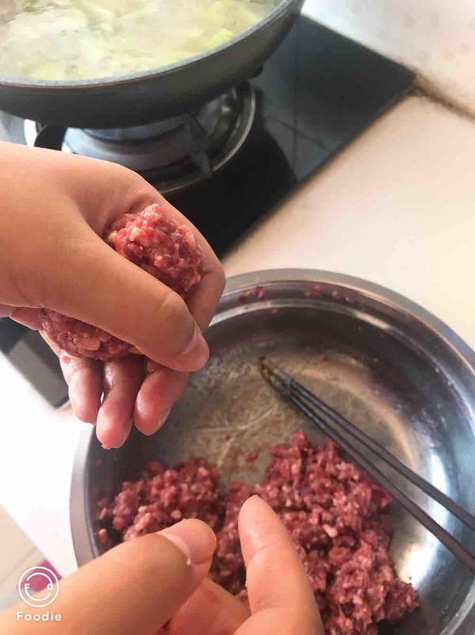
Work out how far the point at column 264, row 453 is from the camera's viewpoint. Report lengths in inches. I'd estimate 25.1 in.
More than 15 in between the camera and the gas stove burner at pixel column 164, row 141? Yes.
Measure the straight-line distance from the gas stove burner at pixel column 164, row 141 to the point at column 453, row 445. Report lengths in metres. roughly 0.334 m
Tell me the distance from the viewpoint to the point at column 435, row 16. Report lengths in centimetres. 74.4 cm, roughly.
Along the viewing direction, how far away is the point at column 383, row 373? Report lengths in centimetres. Maybe 65.2 cm.
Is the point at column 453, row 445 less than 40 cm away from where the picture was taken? No.
